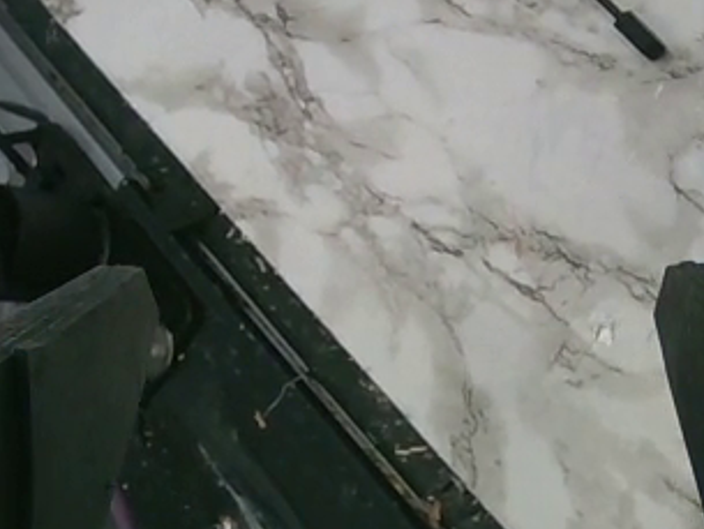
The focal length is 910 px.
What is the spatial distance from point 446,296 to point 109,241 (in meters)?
0.221

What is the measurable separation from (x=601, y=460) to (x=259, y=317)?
7.57 inches

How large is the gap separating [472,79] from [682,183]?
107mm

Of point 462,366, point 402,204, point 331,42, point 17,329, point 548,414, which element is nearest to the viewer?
point 17,329

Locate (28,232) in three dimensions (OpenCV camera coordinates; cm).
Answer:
(-16.5, -1.8, 48.3)

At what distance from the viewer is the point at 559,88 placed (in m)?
0.360

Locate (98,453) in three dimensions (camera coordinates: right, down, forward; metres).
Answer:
(-0.035, 0.026, 0.133)

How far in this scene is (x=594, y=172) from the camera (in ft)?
1.142

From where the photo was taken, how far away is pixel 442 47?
40.1 cm

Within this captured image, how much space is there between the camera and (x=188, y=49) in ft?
1.688

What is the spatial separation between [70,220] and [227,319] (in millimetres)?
106

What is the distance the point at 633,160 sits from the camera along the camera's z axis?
0.338 m

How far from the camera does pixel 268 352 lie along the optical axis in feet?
1.505

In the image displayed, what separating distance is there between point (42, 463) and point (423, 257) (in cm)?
29.4

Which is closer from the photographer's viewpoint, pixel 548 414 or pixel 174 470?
pixel 548 414

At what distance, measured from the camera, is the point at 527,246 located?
0.366m

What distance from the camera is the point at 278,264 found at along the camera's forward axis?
1.495 feet

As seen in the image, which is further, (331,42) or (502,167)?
(331,42)

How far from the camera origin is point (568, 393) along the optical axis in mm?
350

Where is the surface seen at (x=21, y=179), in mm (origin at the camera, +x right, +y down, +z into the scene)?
(-207, -55, 590)

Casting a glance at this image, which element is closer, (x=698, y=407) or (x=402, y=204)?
(x=698, y=407)

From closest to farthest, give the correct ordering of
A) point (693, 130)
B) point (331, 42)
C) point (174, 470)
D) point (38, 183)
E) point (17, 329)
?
point (17, 329), point (693, 130), point (331, 42), point (174, 470), point (38, 183)
